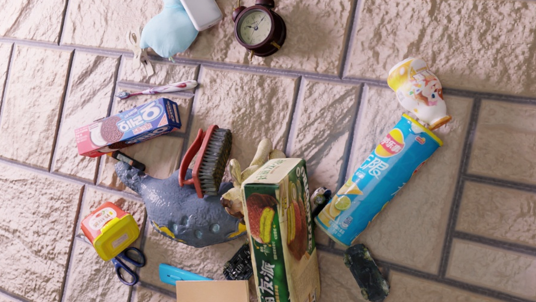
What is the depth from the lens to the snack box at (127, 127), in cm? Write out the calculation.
Edge pixels: (76, 145), (178, 110)
Actual span across the line of sight ~ 20.9 cm
Span in the image = sqrt((178 - 76)**2 + (145 - 110)**2) = 108 px
Focal length ~ 550 px
Depth = focal length * actual span / span in the image = 550 * 20.9 / 108 = 106.4 cm
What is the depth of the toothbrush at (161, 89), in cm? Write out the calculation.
Edge pixels: (118, 97), (198, 84)
Actual span across the line of sight ~ 15.9 cm
Span in the image = sqrt((198 - 118)**2 + (97 - 84)**2) = 81 px
Depth = focal length * actual span / span in the image = 550 * 15.9 / 81 = 108.0 cm
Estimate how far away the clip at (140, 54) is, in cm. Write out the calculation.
Edge pixels: (128, 31), (147, 77)
Actual span across the line of sight ~ 9.8 cm
Span in the image = sqrt((147 - 128)**2 + (77 - 31)**2) = 50 px
Depth = focal length * actual span / span in the image = 550 * 9.8 / 50 = 107.8 cm
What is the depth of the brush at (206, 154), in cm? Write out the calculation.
Edge pixels: (220, 127), (198, 197)
Actual span across the line of sight ~ 12.7 cm
Span in the image = sqrt((220 - 198)**2 + (197 - 127)**2) = 73 px
Depth = focal length * actual span / span in the image = 550 * 12.7 / 73 = 95.7 cm
